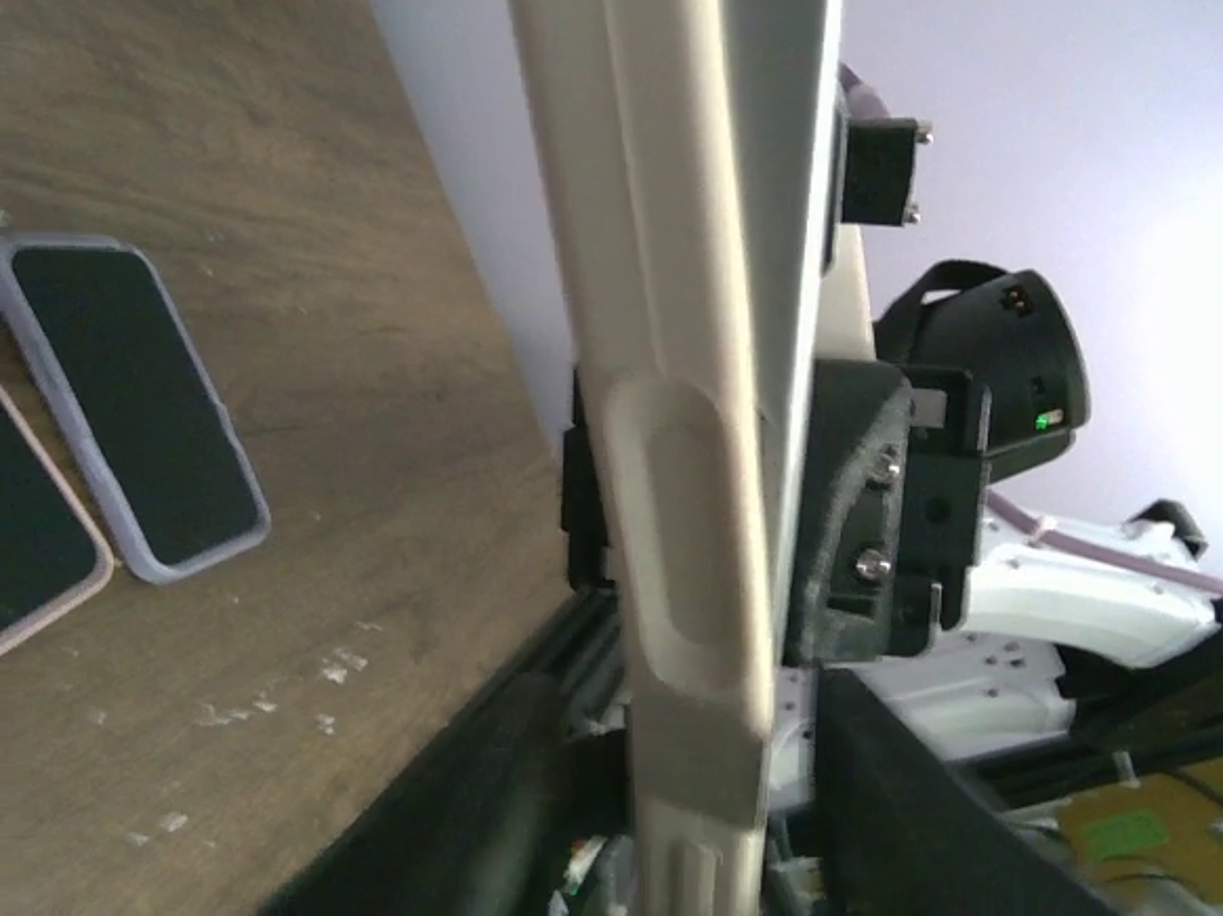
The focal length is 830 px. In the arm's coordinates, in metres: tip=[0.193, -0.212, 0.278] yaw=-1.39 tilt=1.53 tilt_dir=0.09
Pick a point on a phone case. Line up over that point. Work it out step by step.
Phone case: at (45, 364)
Going straight down, the gripper lands: left of the picture
Gap right in the picture: about -0.047 m (as if seen from straight overhead; perspective puts the point's pixel right of the landing spot)
Gap up in the picture: about 0.225 m
Picture right, in the arm's axes = (cos(yaw), sin(yaw)) = (cos(-1.39), sin(-1.39)) = (0.180, -0.984)
Picture up, in the arm's axes = (-sin(yaw), cos(yaw)) = (0.984, 0.180)
Move = gap right * picture right + gap up * picture up = -0.047 * (0.180, -0.984) + 0.225 * (0.984, 0.180) = (0.213, 0.087) m
Target = tip + move = (0.193, -0.212) + (0.213, 0.087) = (0.406, -0.125) m
Length of the move = sqrt(0.213^2 + 0.087^2) = 0.230 m
Already lined up (within 0.02 m)? 0.230 >= 0.02, so no
